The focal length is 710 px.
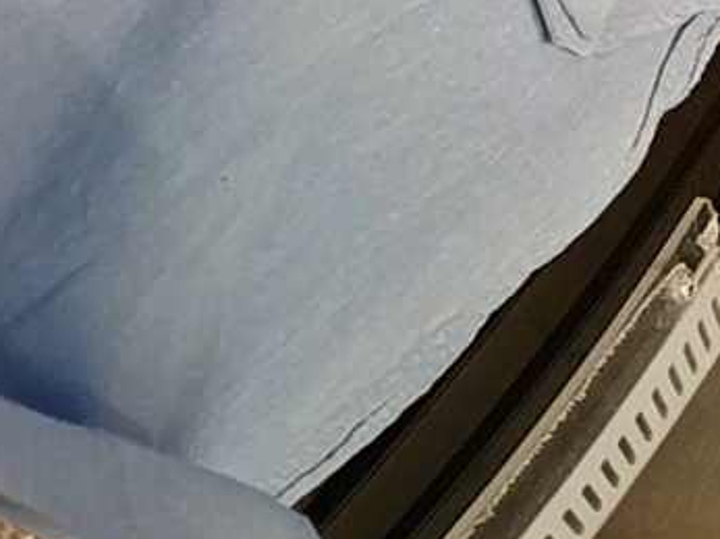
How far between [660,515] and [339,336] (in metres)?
0.188

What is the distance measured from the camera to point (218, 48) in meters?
0.131

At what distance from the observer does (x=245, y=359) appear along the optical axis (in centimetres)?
15.1

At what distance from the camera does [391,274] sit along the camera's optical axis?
0.542 ft

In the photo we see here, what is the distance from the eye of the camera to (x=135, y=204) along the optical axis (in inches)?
5.14

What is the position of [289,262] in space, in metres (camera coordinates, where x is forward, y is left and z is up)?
(0.150, 0.015, 0.002)

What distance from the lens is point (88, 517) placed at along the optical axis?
136 mm

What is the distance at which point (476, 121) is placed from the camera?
0.553 feet

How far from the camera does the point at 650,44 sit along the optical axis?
193 millimetres

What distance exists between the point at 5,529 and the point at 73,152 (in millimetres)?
82

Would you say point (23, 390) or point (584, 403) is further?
point (584, 403)

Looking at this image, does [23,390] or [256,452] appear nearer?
[23,390]

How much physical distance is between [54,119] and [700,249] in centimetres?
20.9

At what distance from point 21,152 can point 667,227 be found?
0.196m

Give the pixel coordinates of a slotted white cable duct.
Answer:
[633, 421]

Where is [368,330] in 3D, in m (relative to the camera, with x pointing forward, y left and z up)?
(0.166, -0.002, -0.014)

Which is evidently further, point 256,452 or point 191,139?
point 256,452

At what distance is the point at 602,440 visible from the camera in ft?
0.750
